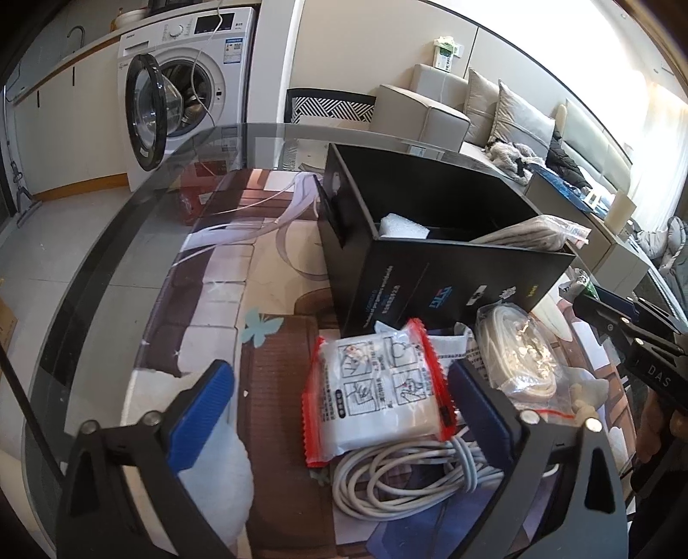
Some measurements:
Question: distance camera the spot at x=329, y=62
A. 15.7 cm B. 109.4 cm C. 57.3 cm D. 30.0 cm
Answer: B

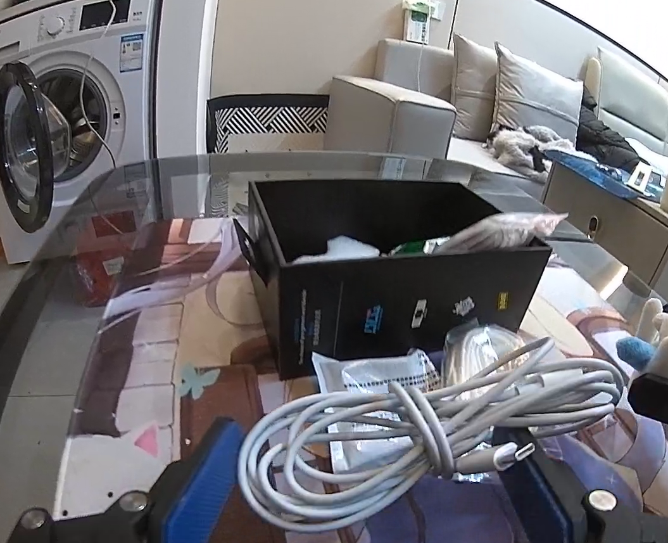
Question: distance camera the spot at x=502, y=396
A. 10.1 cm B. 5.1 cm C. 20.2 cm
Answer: A

